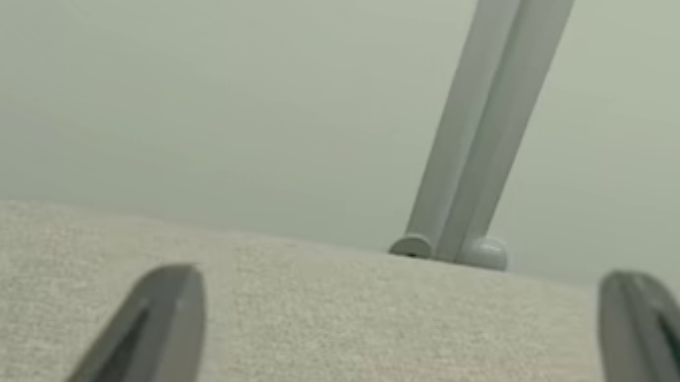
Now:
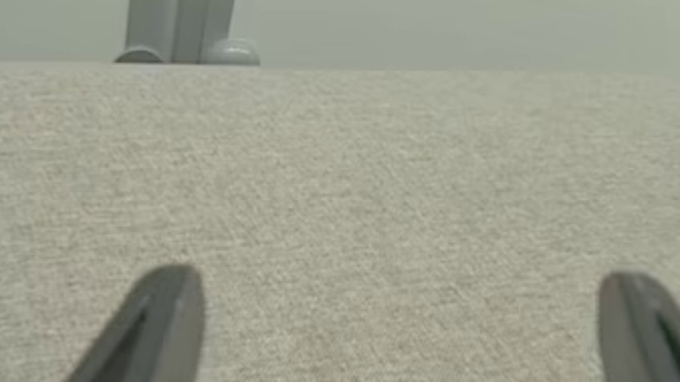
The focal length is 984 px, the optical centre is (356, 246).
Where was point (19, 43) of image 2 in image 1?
[325, 222]
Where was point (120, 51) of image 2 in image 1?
[397, 238]
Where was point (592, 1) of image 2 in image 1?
out of view
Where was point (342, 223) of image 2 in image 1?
out of view
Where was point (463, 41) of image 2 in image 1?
out of view
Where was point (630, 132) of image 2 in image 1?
out of view
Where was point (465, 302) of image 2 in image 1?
out of view
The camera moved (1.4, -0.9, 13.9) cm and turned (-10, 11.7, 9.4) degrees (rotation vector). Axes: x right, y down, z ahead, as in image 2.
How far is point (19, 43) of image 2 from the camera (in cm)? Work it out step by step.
Same point in image 1: (325, 222)
Lens distortion: small
With the camera's turn undone = (325, 222) rotated by (10, -11.7, -9.4) degrees = (99, 67)
Parallax in x = 99 - 19 = 80 px
Pixels from centre = 99 - 356 = -257 px
Depth = (focal length × move right - pixels from centre × move ahead) / parallax = (984 × 1.4 - (-257) × 13.9) / 80 = (1377.6 - (-3572.3)) / 80 = 4949.9 / 80 = 61.9 cm
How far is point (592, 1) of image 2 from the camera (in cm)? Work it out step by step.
Same point in image 1: out of view, so can't triangulate
Estimated depth ≈ 77.9 cm
